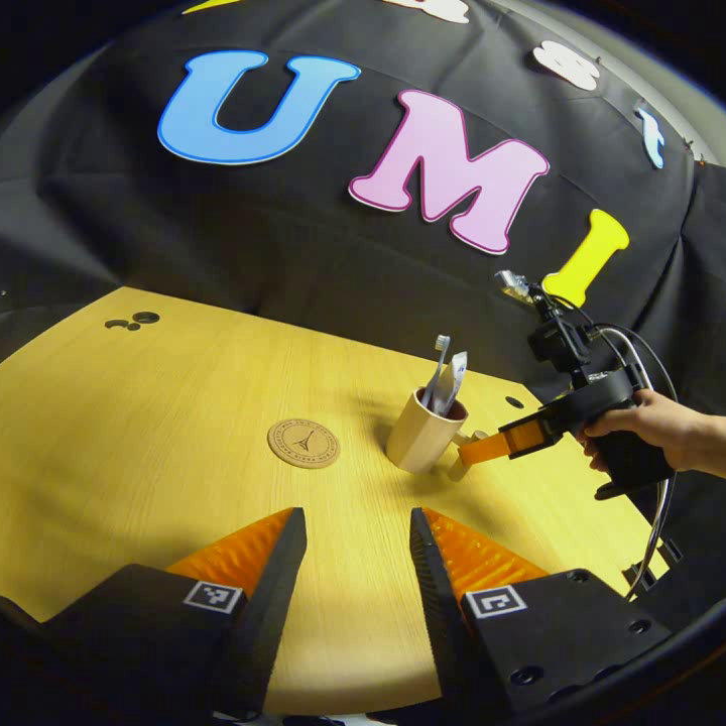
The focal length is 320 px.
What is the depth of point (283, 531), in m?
0.118
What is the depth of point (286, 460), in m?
0.355
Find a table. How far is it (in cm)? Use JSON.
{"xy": [123, 454], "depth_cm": 25.9}
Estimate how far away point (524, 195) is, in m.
0.517
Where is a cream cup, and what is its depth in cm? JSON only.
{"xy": [421, 436], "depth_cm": 38.5}
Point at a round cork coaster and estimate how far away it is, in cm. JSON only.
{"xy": [304, 443], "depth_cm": 38.9}
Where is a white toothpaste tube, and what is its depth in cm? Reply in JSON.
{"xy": [456, 378], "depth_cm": 38.5}
